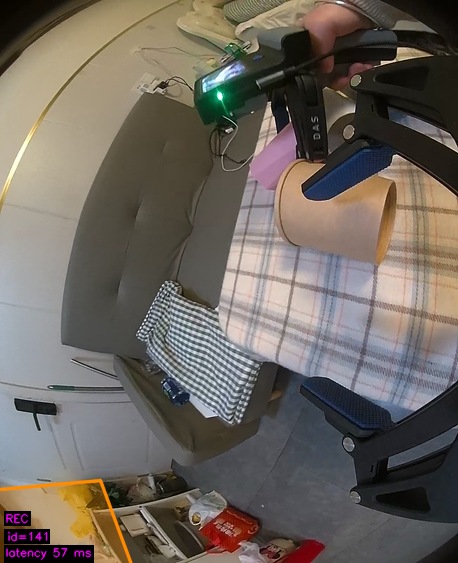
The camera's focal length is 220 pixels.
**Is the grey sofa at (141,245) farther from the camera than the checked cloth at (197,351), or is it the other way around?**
grey sofa

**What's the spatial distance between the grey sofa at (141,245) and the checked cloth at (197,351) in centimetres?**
45.7

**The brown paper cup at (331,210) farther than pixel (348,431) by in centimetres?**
7.9

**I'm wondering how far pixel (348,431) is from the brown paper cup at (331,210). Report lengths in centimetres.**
13.9

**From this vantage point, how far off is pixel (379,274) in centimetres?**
17.2

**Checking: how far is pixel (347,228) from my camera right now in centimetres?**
13.8

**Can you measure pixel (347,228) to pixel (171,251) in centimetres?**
78.2

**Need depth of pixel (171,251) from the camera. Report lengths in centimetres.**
82.7

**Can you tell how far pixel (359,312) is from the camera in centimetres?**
18.1

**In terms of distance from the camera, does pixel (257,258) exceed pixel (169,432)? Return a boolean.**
false

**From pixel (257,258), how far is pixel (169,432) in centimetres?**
55.6

